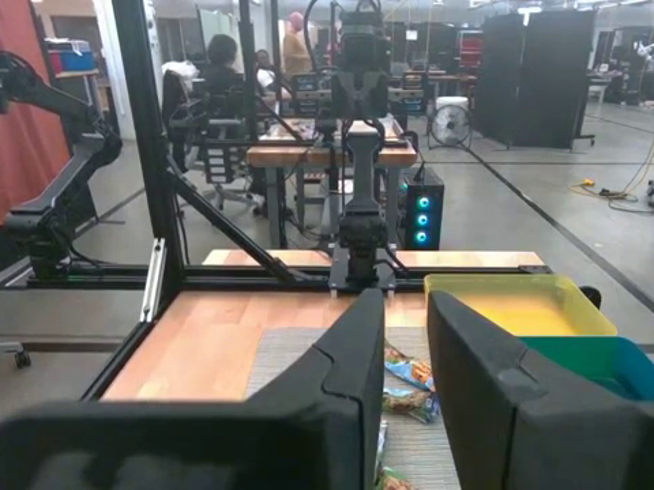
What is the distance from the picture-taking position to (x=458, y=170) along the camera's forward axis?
15.471 feet

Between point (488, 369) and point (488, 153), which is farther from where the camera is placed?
point (488, 153)

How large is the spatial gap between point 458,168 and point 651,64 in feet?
8.760

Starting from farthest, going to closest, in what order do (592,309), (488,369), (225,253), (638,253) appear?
(638,253), (225,253), (592,309), (488,369)

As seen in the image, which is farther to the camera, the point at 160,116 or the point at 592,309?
the point at 160,116

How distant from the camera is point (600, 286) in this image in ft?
8.152

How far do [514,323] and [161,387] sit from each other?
55.3cm

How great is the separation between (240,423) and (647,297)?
2.974 m

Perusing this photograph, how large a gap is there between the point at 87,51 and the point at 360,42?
13.229 ft

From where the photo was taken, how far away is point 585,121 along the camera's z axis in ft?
18.409

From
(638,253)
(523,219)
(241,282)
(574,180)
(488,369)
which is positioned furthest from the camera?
(574,180)

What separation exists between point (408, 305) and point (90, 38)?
4.581 m

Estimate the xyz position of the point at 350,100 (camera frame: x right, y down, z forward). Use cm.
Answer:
(3.2, -18.8, 57.3)

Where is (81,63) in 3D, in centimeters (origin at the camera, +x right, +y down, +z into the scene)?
(-200.6, -149.2, 379.0)

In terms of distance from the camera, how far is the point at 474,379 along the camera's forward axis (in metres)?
0.071

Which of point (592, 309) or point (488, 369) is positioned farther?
point (592, 309)

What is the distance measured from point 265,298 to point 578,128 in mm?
5424

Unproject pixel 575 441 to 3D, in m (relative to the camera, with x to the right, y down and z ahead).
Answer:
(0.025, 0.020, 0.042)

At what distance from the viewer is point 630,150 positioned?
15.713ft

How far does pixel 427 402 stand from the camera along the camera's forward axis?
0.554 metres

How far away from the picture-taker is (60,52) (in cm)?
365.6

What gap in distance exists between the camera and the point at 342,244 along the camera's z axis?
2.686 feet

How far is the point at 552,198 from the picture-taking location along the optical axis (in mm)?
3889
